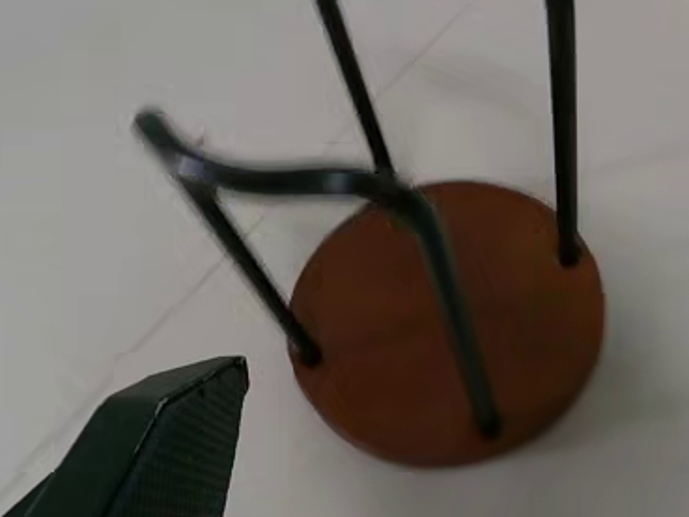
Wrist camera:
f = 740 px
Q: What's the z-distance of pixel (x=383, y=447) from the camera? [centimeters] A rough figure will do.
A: Approx. 22 cm.
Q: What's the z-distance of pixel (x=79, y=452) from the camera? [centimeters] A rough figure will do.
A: Approx. 7 cm.
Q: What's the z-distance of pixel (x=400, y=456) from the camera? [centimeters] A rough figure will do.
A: Approx. 22 cm.
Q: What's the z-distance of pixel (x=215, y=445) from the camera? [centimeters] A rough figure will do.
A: Approx. 9 cm.
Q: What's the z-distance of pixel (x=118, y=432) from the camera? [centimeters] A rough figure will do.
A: Approx. 7 cm.
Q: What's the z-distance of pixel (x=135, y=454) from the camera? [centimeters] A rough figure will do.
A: Approx. 7 cm.
